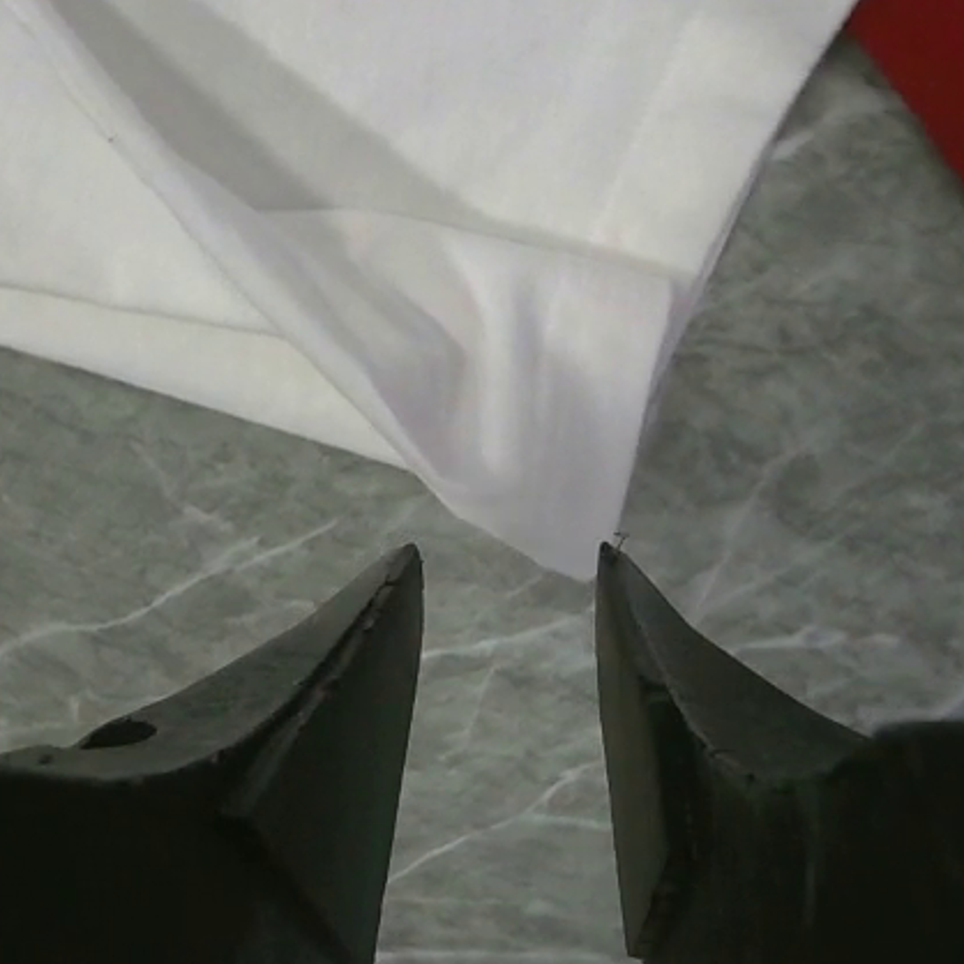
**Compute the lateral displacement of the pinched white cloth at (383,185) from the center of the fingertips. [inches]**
1.1 left

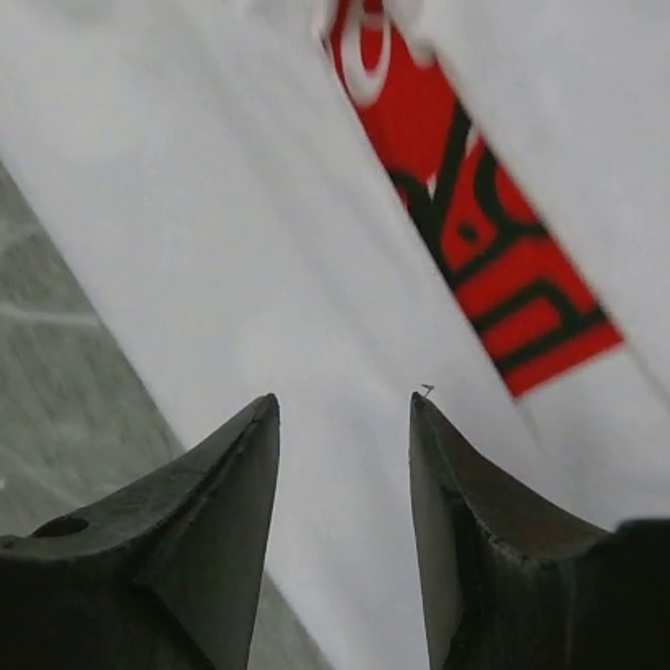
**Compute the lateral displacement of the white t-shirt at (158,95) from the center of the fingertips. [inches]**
2.9 left

